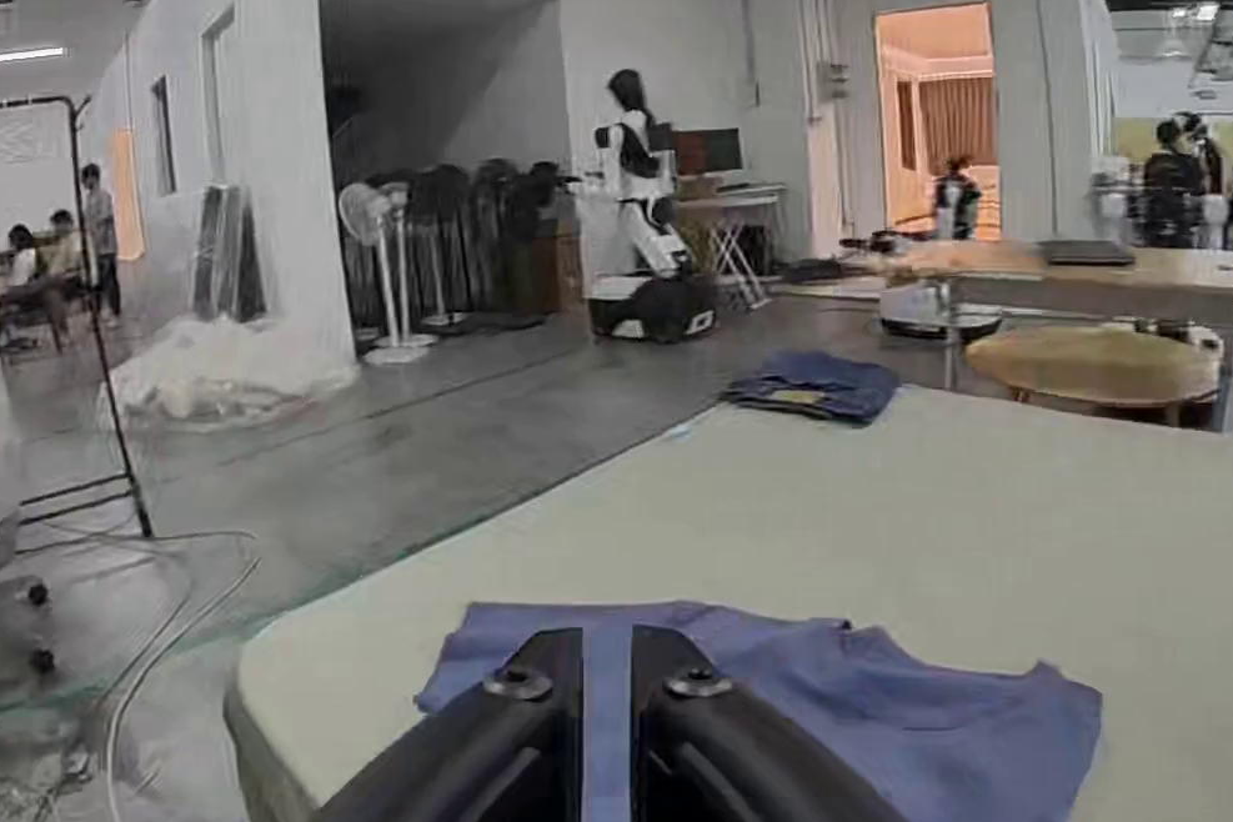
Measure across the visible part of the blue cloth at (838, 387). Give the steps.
True size ≈ 23.9 cm
Opposite edges: (752, 373), (891, 397)
Size in pixels = √((891 - 752)² + (397 - 373)²) = 141 px
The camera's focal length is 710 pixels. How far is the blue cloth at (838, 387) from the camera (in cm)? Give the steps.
Depth = focal length × true size / size in pixels = 710 × 23.9 / 141 = 120.3 cm
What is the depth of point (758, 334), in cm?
401.7
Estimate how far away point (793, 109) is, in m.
5.912
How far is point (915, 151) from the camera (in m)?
6.396
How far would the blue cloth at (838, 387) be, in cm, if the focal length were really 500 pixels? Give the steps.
Depth = focal length × true size / size in pixels = 500 × 23.9 / 141 = 84.8 cm
